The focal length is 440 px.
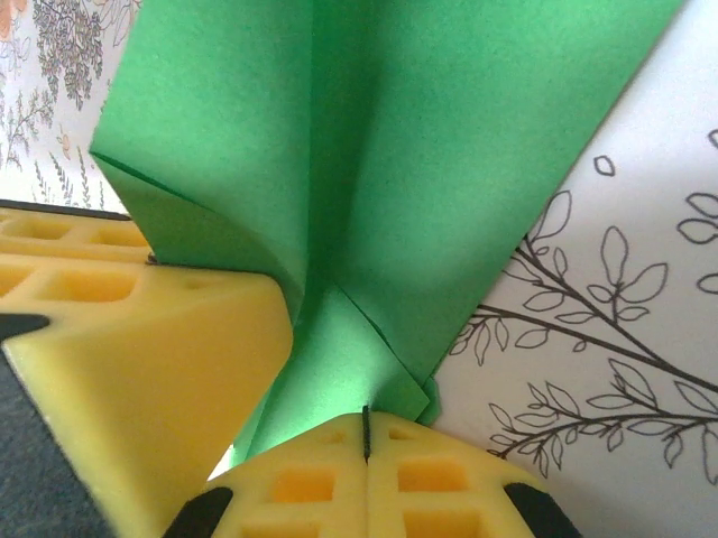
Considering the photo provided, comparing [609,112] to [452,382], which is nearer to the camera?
[609,112]

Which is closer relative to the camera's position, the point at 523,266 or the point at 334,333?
the point at 523,266

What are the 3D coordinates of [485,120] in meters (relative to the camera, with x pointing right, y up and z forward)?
(0.019, 0.023, 0.067)

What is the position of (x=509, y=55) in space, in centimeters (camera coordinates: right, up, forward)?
(2.1, 3.1, 6.3)

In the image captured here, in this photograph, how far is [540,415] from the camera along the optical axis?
2.76 inches

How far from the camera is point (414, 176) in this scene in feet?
0.246

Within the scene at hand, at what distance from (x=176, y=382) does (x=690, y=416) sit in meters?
0.067

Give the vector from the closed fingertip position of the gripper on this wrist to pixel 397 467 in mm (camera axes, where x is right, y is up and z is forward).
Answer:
(4, 4, -25)

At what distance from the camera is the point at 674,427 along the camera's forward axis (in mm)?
58

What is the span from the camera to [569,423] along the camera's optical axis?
67mm

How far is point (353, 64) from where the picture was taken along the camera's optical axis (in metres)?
0.076

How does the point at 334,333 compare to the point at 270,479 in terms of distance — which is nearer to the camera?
the point at 270,479

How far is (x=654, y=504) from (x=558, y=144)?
53mm

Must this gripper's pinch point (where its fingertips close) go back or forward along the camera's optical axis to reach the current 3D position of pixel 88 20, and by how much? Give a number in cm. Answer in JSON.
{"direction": "forward", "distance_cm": 7.4}

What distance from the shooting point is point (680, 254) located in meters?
0.055

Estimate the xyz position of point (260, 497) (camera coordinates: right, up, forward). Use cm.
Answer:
(-1.4, -3.2, 6.1)

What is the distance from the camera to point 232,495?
0.061 metres

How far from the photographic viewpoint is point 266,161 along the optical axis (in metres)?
0.065

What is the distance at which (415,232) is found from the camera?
0.077m

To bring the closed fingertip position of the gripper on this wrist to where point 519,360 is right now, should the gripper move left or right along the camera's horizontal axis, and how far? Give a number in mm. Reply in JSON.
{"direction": "right", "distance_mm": 25}

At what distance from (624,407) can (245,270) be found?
2.44 inches

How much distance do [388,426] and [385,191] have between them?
1.73 inches

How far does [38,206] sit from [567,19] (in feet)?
0.316

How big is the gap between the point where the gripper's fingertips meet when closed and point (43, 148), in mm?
238
